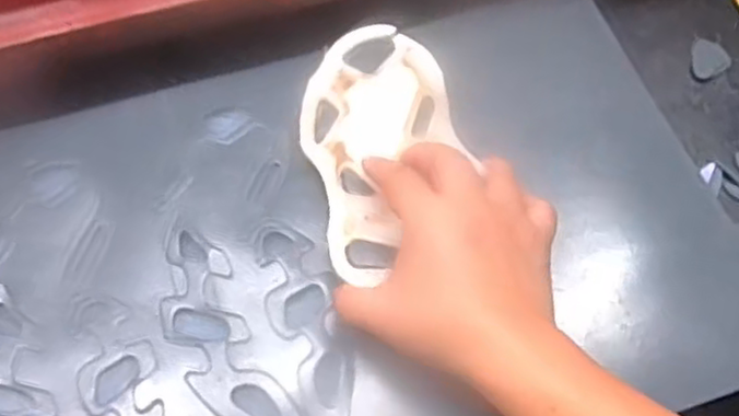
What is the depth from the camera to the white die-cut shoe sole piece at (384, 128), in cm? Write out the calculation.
Edges: (389, 25), (368, 287)
Physical size across the view ≈ 16.1 cm
Size in pixels = sqrt((389 - 368)^2 + (287 - 25)^2) = 263 px
Focal length ≈ 780 px
Depth = focal length * physical size / size in pixels = 780 * 16.1 / 263 = 47.7 cm
